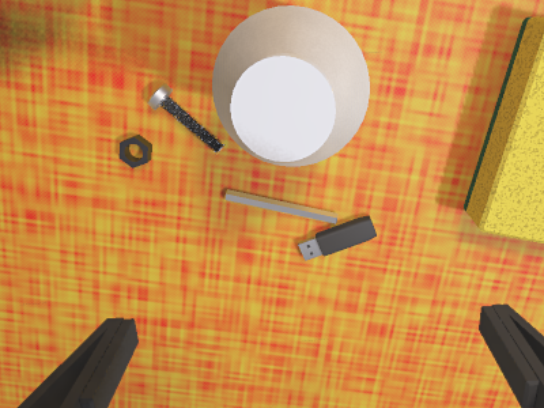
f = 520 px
Camera-to-bolt near (182,116) range? Answer: 12 inches
Straight-line distance, the nut near (127,154) to the plug near (337,238)? Answer: 5 inches
Which is nearer to the camera, would you say: the spot at (38,316) or the nut near (127,154)? Answer: The nut near (127,154)
